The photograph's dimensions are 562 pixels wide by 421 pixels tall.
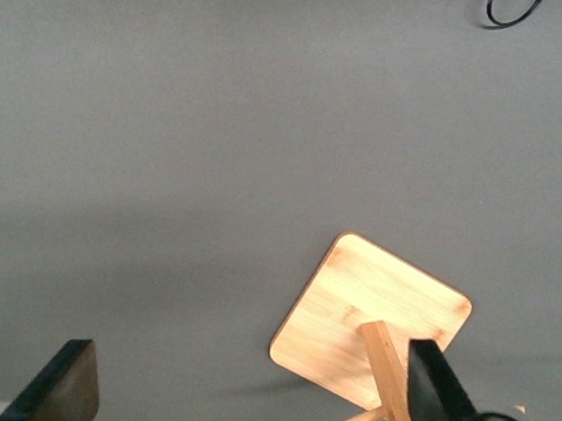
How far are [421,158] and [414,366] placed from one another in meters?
0.42

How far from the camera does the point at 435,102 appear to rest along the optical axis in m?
0.53

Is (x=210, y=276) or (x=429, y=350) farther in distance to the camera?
(x=210, y=276)

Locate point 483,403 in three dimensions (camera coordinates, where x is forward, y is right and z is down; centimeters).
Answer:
(60.7, 22.5, 21.5)

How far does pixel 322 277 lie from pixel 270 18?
0.873 feet

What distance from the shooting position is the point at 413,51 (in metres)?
0.51

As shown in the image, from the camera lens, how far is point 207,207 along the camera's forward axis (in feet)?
1.79

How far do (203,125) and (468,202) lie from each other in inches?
11.13

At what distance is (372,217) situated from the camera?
553mm

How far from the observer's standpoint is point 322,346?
22.66 inches

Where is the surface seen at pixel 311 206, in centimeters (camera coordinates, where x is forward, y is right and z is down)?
(54.9, 3.2, -0.5)

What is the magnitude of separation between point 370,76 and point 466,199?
163 millimetres

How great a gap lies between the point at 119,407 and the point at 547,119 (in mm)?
549

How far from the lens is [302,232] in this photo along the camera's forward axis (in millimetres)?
555

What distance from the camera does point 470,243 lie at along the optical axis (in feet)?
1.84

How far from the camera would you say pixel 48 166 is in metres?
0.53

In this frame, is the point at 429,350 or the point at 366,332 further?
the point at 366,332

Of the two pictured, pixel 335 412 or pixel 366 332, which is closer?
pixel 366 332

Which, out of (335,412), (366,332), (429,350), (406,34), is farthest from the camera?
(335,412)

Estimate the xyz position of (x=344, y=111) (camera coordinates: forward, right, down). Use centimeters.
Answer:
(52.6, 6.4, -9.9)

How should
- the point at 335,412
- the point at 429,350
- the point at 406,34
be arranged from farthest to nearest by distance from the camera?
the point at 335,412
the point at 406,34
the point at 429,350

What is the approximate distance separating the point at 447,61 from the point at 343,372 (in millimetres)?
342

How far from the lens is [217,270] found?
56.3 cm
